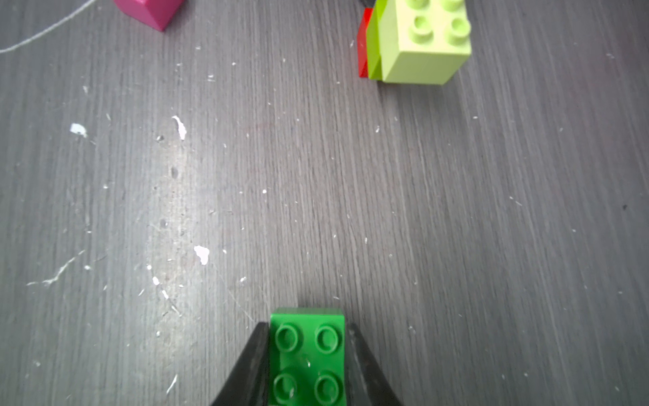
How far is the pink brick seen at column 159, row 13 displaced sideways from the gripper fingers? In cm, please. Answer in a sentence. The lateral shift required before the jaws line up with the pink brick seen at column 159, row 13 is 10.3 centimeters to the left.
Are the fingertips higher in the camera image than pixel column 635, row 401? Yes.
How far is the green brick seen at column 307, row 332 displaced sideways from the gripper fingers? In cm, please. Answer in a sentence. The lateral shift required before the jaws line up with the green brick seen at column 307, row 332 is 0.4 centimeters to the left.
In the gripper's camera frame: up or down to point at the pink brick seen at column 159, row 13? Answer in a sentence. In the gripper's camera frame, the direction toward the pink brick seen at column 159, row 13 is up.
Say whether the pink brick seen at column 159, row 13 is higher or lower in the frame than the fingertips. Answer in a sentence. In the frame, the pink brick seen at column 159, row 13 appears higher than the fingertips.
